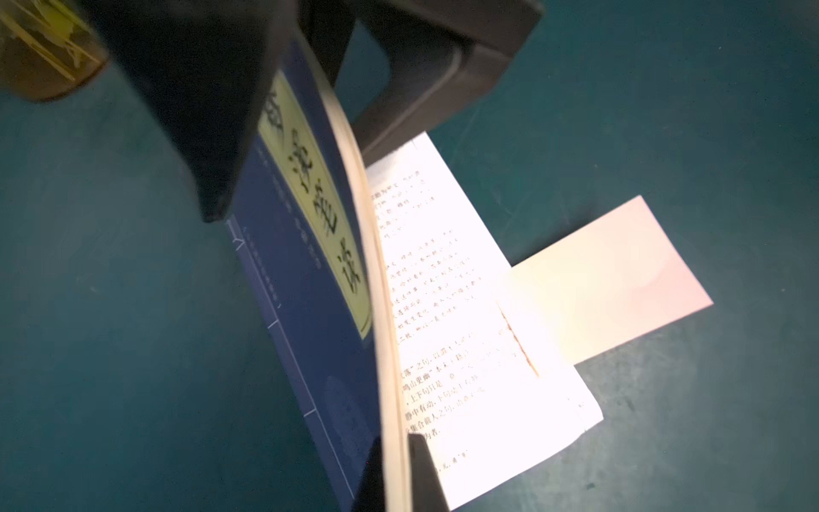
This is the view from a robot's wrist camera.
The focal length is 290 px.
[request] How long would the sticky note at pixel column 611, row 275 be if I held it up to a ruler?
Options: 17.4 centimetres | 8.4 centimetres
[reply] 8.4 centimetres
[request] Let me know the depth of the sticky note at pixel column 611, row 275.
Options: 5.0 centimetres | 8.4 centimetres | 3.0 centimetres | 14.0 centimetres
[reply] 14.0 centimetres
